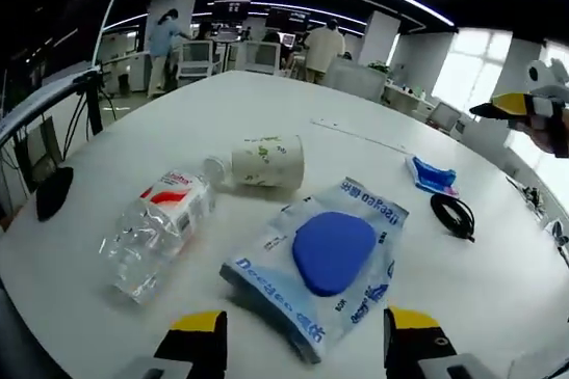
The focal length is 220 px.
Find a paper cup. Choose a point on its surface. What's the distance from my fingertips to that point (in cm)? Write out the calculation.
Where the fingertips would meet: pixel (301, 300), depth: about 12.4 cm
Paper cup: pixel (267, 161), depth: about 23.4 cm
Forward = object depth - fingertip depth = 23.4 - 12.4 = 11.0 cm
Right of the fingertips: about -4.0 cm
Down from the fingertips: about -11.0 cm
Distance = sqrt(forward^2 + right^2 + down^2) = sqrt(11.0^2 + (-4.0)^2 + (-11.0)^2) = 16.1 cm
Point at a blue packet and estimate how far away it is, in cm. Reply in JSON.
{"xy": [429, 173], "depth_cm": 40.9}
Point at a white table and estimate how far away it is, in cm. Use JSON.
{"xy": [278, 93], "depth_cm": 63.3}
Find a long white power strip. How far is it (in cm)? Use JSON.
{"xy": [356, 135], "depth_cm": 49.5}
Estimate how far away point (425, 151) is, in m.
0.59
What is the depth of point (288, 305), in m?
0.16
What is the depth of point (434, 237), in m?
0.29
